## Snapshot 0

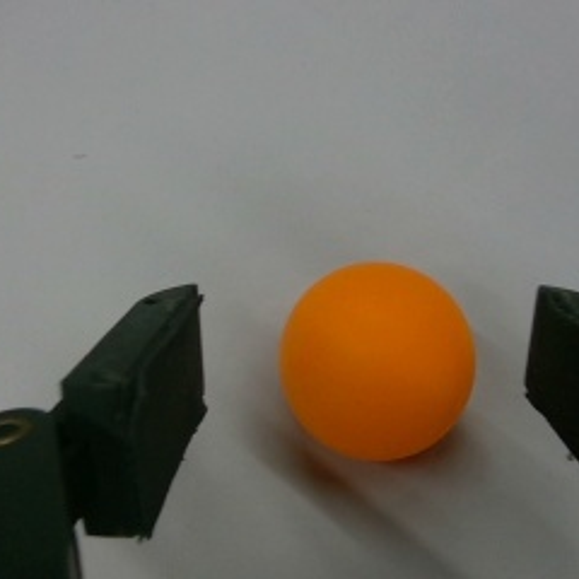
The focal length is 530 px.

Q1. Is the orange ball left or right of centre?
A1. Right.

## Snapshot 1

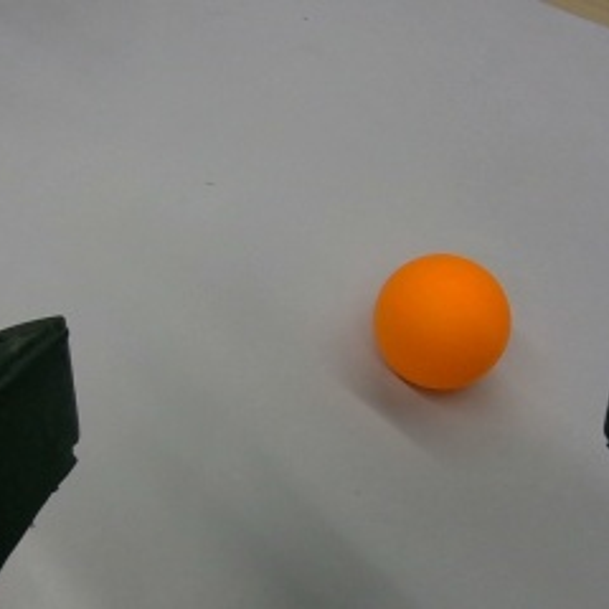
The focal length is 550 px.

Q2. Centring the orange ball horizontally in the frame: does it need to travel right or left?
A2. Left.

